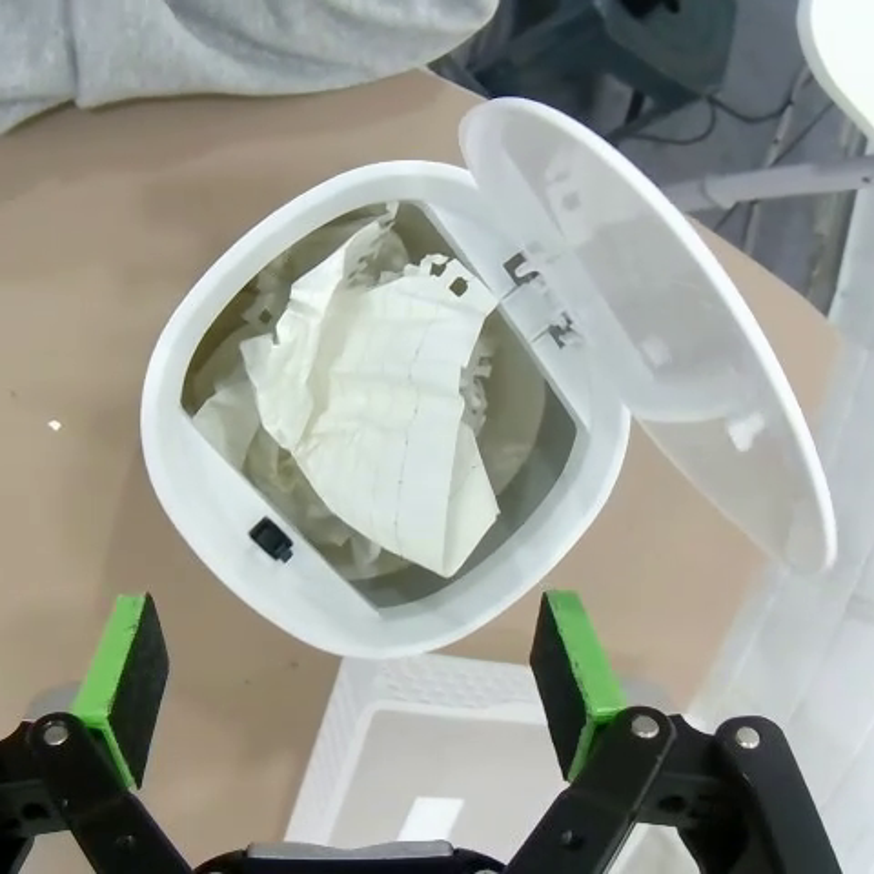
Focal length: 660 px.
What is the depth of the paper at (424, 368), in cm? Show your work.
Real size: about 7.4 cm
Edges: (317, 495), (489, 292)
Apparent size = sqrt((489 - 317)^2 + (495 - 292)^2) = 266 px
Distance from the camera = focal length * real size / apparent size = 660 * 7.4 / 266 = 18.4 cm
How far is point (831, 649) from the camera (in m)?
1.21
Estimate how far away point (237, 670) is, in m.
0.33
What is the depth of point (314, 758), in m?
0.34
